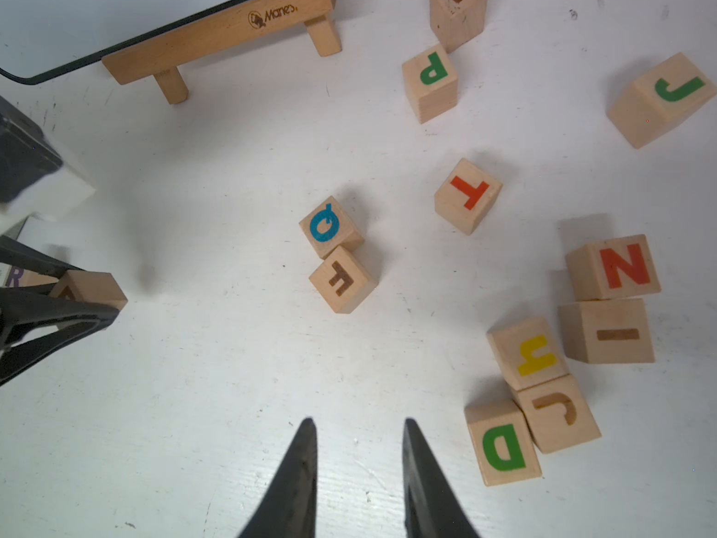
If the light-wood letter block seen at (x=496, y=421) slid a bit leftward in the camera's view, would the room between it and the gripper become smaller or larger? smaller
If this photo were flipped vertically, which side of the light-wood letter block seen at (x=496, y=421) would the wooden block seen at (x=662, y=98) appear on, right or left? right
